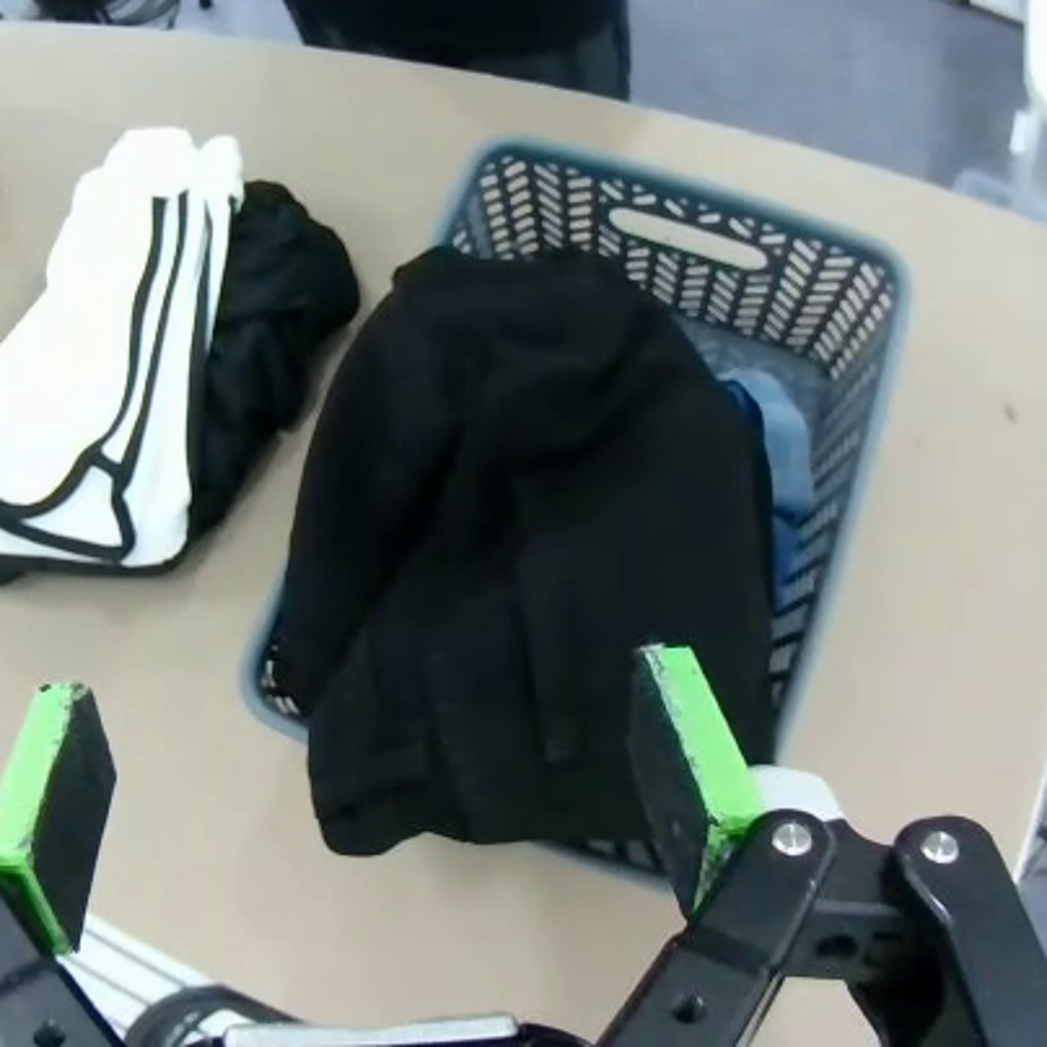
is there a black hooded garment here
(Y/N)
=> Y
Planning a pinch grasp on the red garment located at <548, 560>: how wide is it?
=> Red garment not visible
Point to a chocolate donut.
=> Can't see any chocolate donut
